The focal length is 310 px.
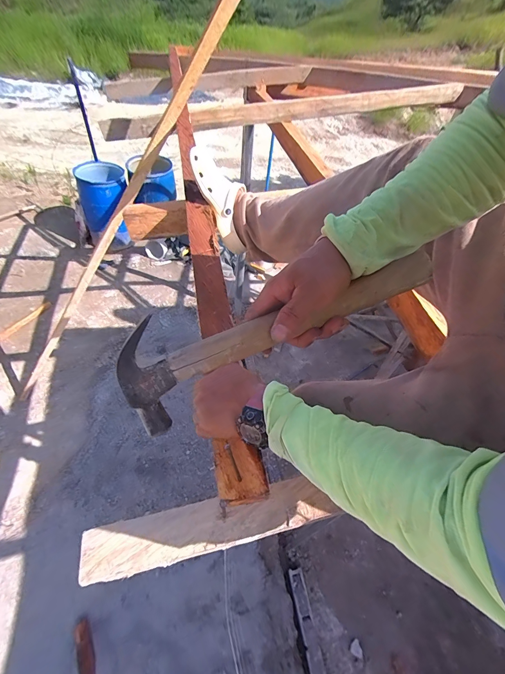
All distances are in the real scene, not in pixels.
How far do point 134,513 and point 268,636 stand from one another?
1002mm

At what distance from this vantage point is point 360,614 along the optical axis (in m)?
1.977

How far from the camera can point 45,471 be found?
6.111 feet

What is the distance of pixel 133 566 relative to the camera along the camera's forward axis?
0.371m

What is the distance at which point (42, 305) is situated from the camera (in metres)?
2.417

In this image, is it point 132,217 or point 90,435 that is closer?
point 132,217

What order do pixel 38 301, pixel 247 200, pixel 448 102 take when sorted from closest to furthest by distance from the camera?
1. pixel 247 200
2. pixel 448 102
3. pixel 38 301

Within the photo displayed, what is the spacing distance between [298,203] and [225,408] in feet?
1.483

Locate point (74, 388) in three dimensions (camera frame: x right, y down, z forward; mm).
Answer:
(-1288, 371, 2240)

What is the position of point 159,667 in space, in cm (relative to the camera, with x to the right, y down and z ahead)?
(-44.9, 160.0, 151.8)

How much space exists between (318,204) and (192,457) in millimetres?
1921

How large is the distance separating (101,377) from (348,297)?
2.434 meters

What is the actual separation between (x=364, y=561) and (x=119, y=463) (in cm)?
178.4

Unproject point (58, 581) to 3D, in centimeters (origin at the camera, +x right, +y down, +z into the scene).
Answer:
(-98.3, 123.8, 158.3)

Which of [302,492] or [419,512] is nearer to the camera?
[419,512]

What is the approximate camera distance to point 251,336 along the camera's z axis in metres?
0.312

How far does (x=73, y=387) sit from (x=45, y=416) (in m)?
0.261

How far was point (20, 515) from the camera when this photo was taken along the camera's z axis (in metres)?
1.697

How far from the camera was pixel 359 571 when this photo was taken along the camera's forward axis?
2.105 m

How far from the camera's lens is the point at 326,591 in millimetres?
2020

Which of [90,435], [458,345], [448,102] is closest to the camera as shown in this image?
[458,345]

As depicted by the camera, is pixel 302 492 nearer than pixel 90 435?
Yes

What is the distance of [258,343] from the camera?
315mm
